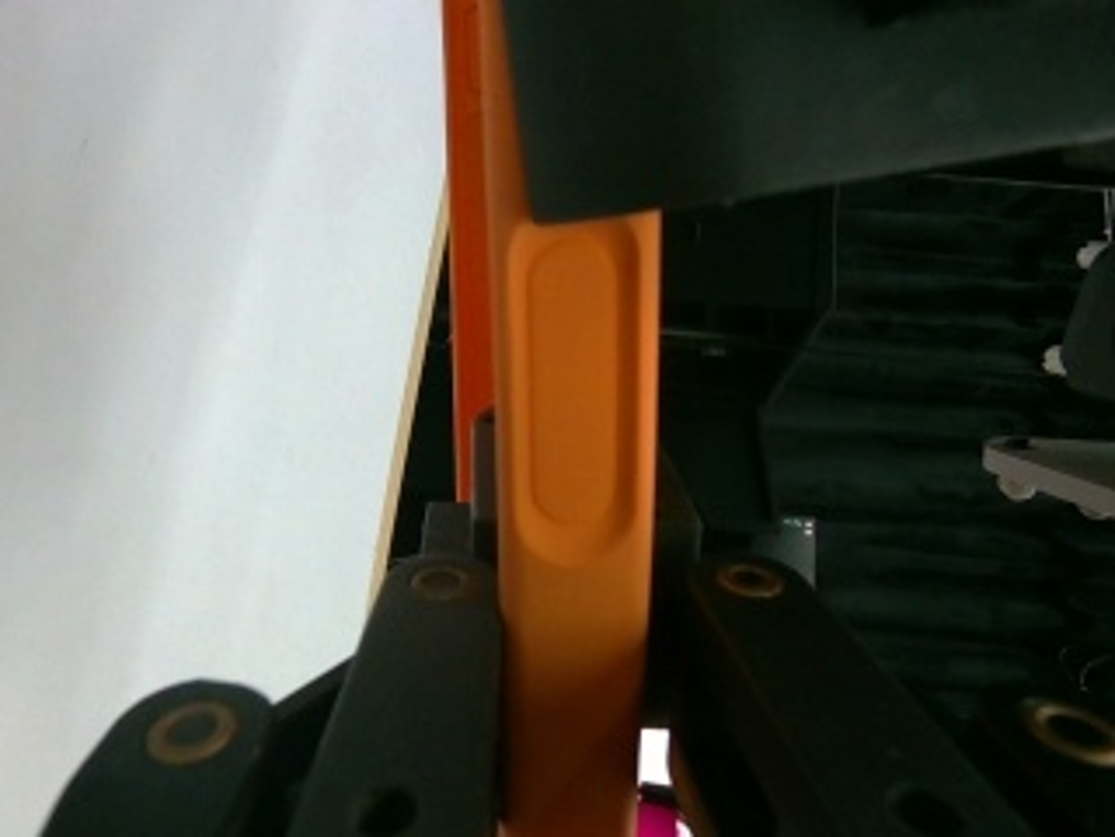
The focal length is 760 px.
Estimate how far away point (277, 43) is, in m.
0.278
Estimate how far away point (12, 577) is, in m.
0.182
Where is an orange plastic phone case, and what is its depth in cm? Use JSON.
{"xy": [576, 270], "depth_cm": 5.8}
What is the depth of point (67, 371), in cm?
19.2
